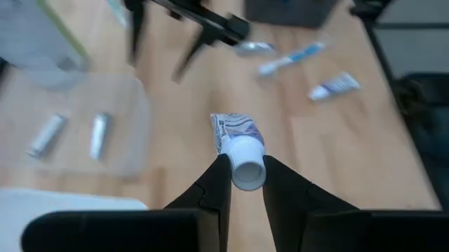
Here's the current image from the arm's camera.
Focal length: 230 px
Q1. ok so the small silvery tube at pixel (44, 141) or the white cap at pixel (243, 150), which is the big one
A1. The small silvery tube is bigger.

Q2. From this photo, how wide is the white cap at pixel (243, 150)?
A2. Somewhere near 13 mm.

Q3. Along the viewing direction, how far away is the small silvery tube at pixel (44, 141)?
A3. Depth: 358 mm.

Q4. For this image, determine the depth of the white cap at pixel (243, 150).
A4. Looks like 100 mm.

